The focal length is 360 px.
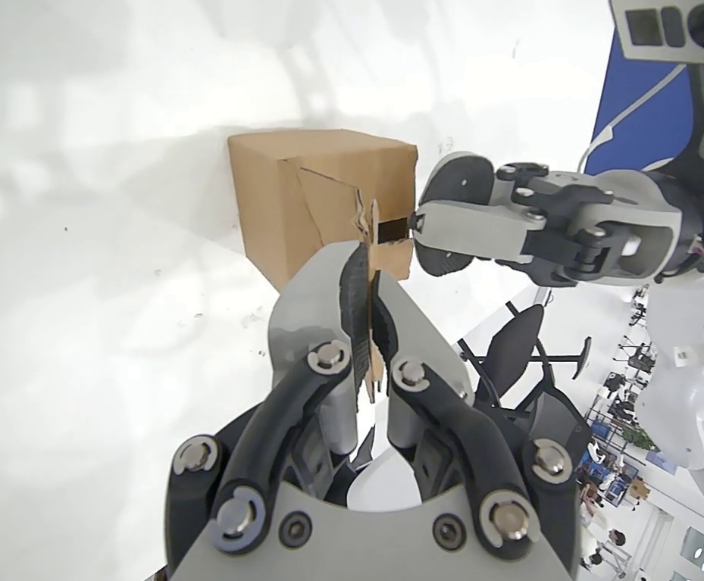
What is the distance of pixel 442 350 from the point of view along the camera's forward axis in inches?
3.91

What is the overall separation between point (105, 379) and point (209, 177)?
13.8 centimetres

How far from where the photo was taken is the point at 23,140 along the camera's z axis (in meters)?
0.156

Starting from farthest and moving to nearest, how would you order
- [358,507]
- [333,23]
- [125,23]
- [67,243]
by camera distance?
[358,507]
[333,23]
[67,243]
[125,23]

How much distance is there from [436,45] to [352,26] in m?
0.094

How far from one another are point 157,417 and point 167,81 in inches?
8.40

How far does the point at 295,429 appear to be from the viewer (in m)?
0.077

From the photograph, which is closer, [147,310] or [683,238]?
[683,238]

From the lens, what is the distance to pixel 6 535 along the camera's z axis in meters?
0.216

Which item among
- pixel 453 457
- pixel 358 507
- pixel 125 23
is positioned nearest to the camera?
pixel 453 457

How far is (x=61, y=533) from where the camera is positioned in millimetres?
241

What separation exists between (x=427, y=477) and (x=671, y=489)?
9650mm

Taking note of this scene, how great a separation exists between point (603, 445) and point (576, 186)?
8683 mm

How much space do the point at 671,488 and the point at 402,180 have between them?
378.25 inches

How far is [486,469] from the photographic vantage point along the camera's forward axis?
0.213ft

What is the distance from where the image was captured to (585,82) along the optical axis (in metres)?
0.492

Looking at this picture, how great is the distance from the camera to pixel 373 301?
0.118 m

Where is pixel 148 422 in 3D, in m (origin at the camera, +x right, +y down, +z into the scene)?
(-0.140, 0.091, 0.254)

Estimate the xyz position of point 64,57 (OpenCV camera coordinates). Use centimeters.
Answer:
(-12.8, -10.3, 15.4)

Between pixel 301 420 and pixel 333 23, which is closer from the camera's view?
pixel 301 420

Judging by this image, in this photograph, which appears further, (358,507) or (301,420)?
(358,507)

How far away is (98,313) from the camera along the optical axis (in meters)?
0.207

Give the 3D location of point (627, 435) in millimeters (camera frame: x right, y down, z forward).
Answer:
(5582, 2960, 6949)
